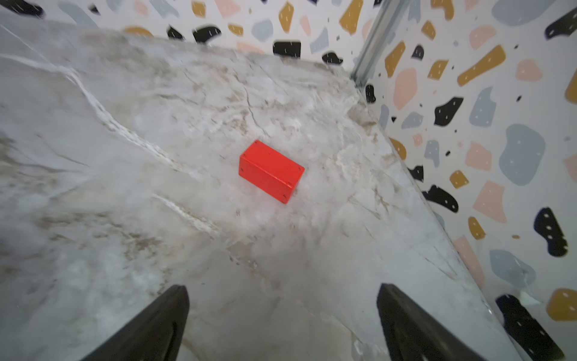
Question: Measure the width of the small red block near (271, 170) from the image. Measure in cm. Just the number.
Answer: 3.9

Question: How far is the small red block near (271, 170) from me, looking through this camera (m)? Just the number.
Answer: 0.188

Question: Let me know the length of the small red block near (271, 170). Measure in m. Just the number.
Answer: 0.058

